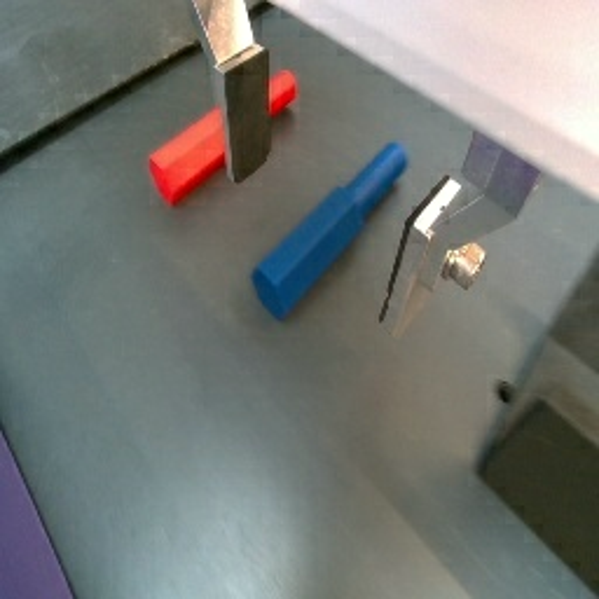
Operator: the depth at point 97,466 (cm)? Just the number.
Robot: 14.0
Operator: Estimate the distance from the camera to point 136,211. Report lengths in cm. Just the number.
Robot: 20.3
Operator: How far away from the viewer does point 230,314 sit (cm)? Just the number.
Robot: 17.1
